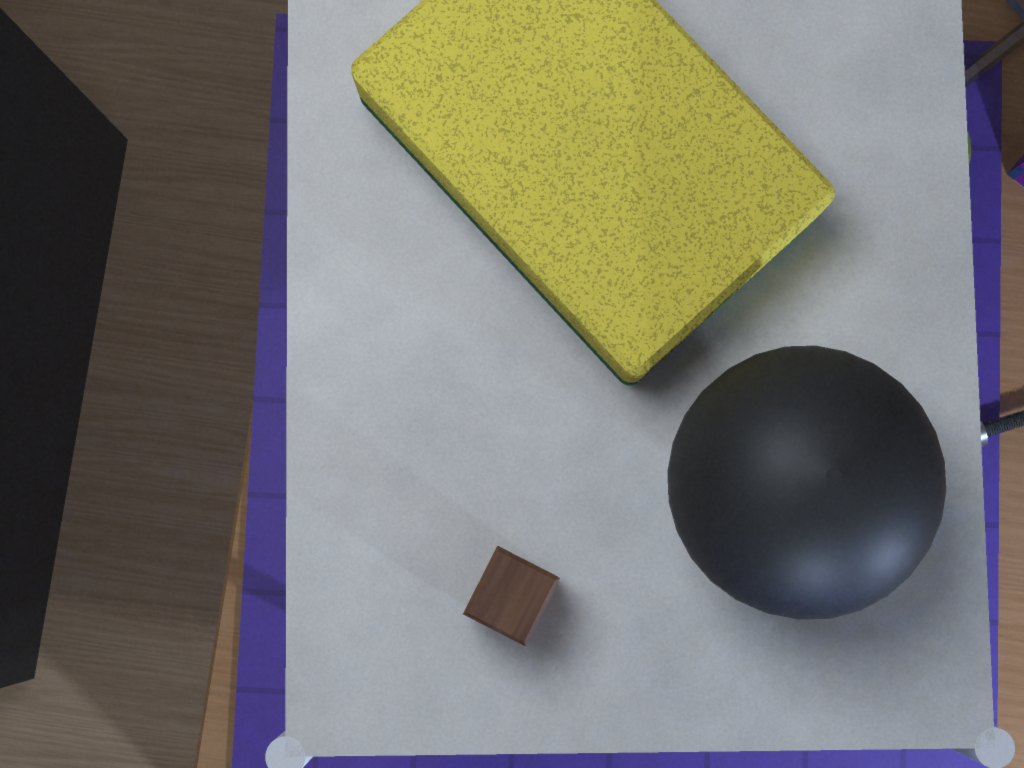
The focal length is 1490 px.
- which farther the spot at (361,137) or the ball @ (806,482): the spot at (361,137)
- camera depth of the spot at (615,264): 37.8 centimeters
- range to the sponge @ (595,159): 38.1 centimeters
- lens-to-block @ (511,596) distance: 36.9 centimeters
